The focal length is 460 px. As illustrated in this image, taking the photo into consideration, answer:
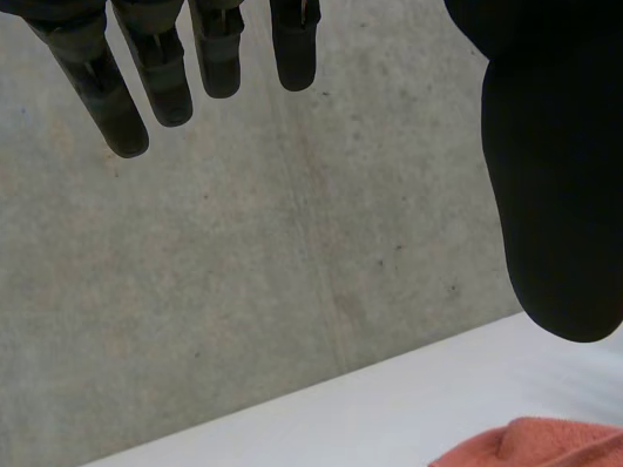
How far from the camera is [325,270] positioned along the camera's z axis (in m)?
0.71

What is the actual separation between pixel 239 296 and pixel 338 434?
248mm

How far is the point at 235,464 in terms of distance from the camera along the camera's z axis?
0.52m

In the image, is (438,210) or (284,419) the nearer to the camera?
(284,419)

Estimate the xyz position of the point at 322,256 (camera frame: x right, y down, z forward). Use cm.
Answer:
(1.6, 3.6, 70.6)

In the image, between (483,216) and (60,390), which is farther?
(483,216)

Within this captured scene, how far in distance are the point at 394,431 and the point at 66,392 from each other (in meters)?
0.45

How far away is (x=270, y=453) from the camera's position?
0.52 metres

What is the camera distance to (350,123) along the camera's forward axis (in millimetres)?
717

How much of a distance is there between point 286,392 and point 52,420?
32.8 cm

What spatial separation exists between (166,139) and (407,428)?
19.35 inches

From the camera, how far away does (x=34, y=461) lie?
60.6 cm

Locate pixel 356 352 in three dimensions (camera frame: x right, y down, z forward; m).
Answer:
(0.070, 0.188, 0.719)

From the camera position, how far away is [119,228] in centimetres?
63.6

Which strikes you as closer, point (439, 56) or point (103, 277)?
point (103, 277)

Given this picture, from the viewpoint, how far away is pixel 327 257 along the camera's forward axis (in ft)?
2.32

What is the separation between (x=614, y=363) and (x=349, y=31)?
1.894 ft

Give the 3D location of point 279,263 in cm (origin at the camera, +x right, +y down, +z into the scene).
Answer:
(-4.7, 4.5, 69.0)

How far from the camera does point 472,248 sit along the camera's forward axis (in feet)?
2.52

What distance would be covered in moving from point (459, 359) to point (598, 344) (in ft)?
0.58

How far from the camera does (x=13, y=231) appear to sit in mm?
604
